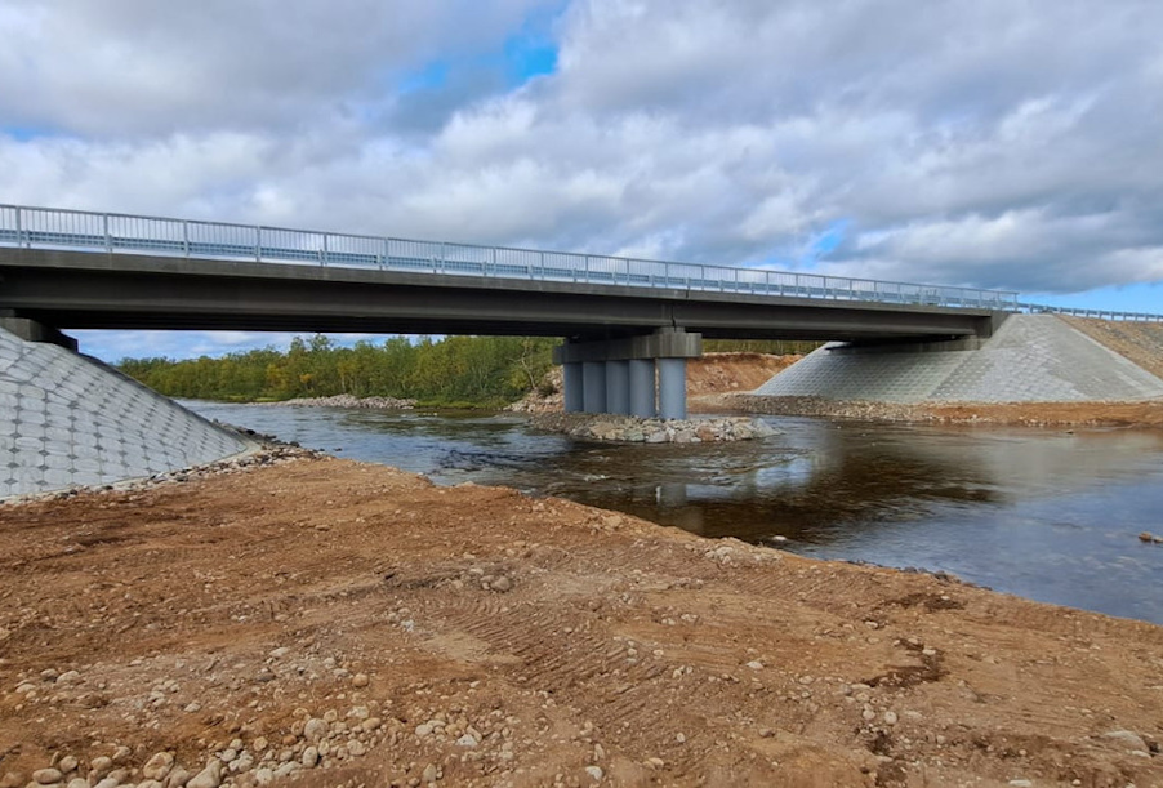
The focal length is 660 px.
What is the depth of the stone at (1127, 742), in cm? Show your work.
Edges: (1106, 732), (1149, 750)
Physical size ≈ 35.9 cm
Apparent size = √((1149 − 1106)² + (750 − 732)²) = 47 px
Depth = focal length × physical size / apparent size = 660 × 35.9 / 47 = 504.1 cm
